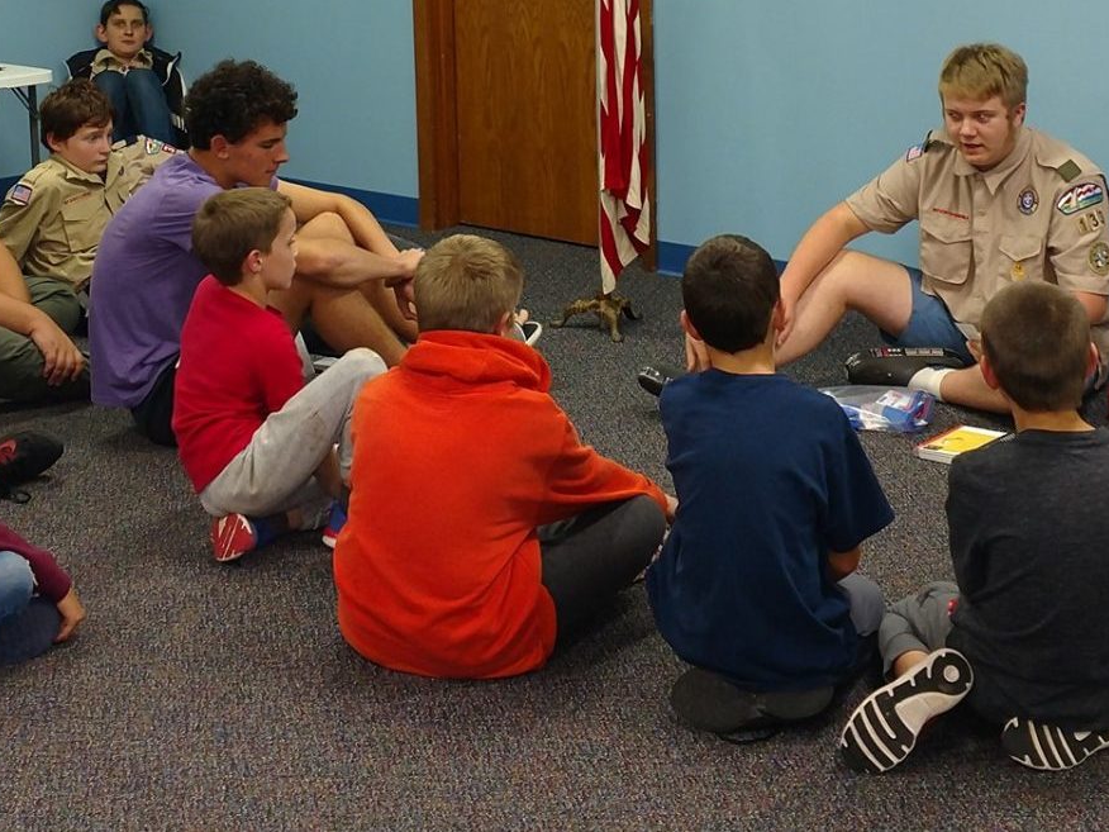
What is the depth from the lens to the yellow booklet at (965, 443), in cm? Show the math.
Edges: (915, 452), (1005, 433)
Physical size across the line of sight: about 20.0 cm
Size in the image = sqrt((1005 - 915)^2 + (452 - 433)^2) = 92 px
Focal length: about 1850 px
Depth = focal length * physical size / size in the image = 1850 * 20.0 / 92 = 402.2 cm
